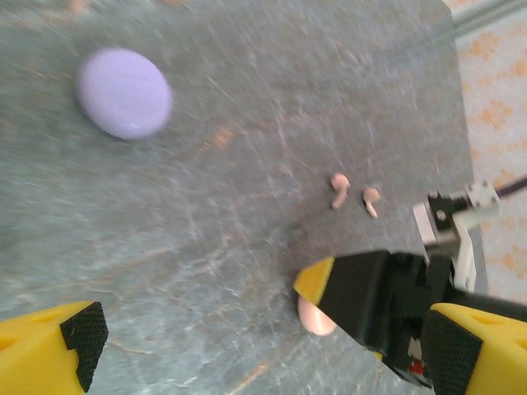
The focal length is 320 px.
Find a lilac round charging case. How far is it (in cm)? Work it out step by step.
Position in the image: (123, 92)
Opposite edges: (101, 128), (148, 59)
Apparent span = sqrt((148 - 101)^2 + (128 - 59)^2) = 83 px
Real span: about 4.8 cm
Distance = focal length * real span / apparent span = 320 * 4.8 / 83 = 18.5 cm
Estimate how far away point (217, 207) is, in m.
0.225
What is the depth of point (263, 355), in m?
0.234
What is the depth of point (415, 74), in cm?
47.8
